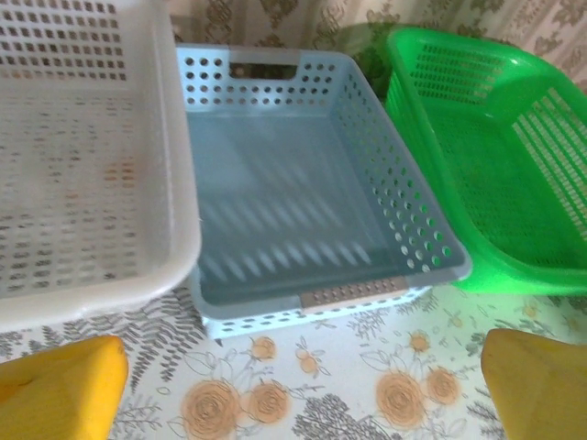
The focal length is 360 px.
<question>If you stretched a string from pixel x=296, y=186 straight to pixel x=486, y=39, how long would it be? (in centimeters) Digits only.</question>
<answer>38.9</answer>
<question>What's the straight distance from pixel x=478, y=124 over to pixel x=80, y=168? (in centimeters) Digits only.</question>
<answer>53.1</answer>
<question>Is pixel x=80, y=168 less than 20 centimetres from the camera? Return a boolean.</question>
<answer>false</answer>
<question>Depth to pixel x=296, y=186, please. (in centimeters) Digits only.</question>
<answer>38.9</answer>
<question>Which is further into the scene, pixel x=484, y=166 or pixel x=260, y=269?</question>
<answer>pixel x=484, y=166</answer>
